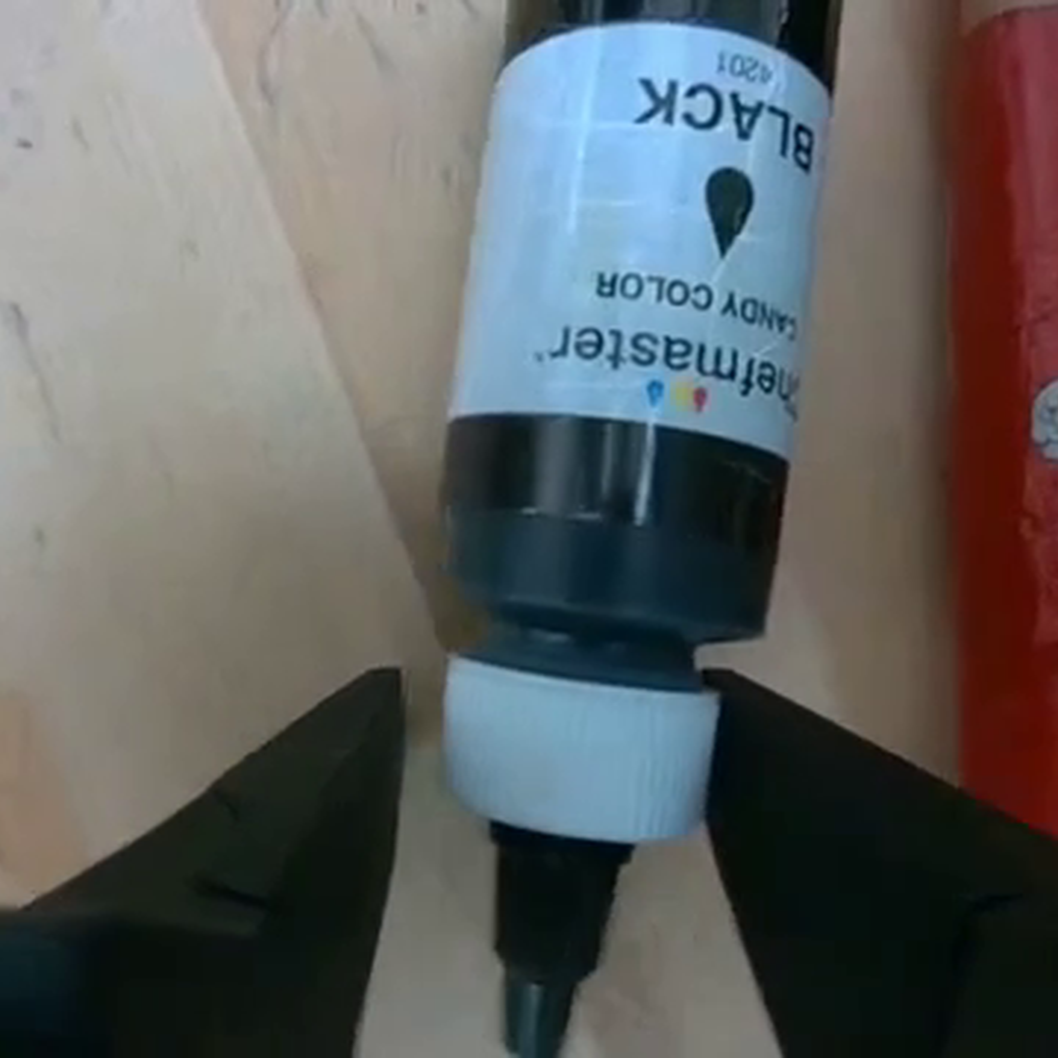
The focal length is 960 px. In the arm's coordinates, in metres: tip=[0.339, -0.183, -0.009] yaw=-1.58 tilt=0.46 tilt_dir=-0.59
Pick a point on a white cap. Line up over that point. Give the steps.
White cap: pixel (580, 759)
Where the gripper would land: (555, 704)
Gap right in the picture ≈ -0.006 m (measured in the arm's xy plane; from this camera angle, the point appears right of the landing spot)
Gap up in the picture ≈ -0.001 m
Picture right, in the arm's axes = (cos(yaw), sin(yaw)) = (cos(-1.58), sin(-1.58)) = (-0.009, -1.000)
Picture up, in the arm's axes = (-sin(yaw), cos(yaw)) = (1.000, -0.009)
Move = gap right × picture right + gap up × picture up = -0.006 × (-0.009, -1.000) + (-0.001) × (1.000, -0.009) = (-0.001, 0.006) m
New position = tip + move = (0.339, -0.183) + (-0.001, 0.006) = (0.338, -0.177) m
Distance to move = √((-0.001)² + 0.006²) = 0.006 m
Lined up already (within 0.02 m)? 0.006 < 0.02, so yes
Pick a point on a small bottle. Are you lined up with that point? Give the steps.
Small bottle: pixel (639, 289)
Where the gripper would land: (555, 704)
Gap right in the picture ≈ -0.001 m
Gap up in the picture ≈ 0.041 m
Picture right, in the arm's axes = (cos(yaw), sin(yaw)) = (cos(-1.58), sin(-1.58)) = (-0.009, -1.000)
Picture up, in the arm's axes = (-sin(yaw), cos(yaw)) = (1.000, -0.009)
Move = gap right × picture right + gap up × picture up = -0.001 × (-0.009, -1.000) + 0.041 × (1.000, -0.009) = (0.041, 0.001) m
New position = tip + move = (0.339, -0.183) + (0.041, 0.001) = (0.380, -0.182) m
Distance to move = √(0.041² + 0.001²) = 0.041 m
Lined up (within 0.02 m)? 0.041 ≥ 0.02, so no
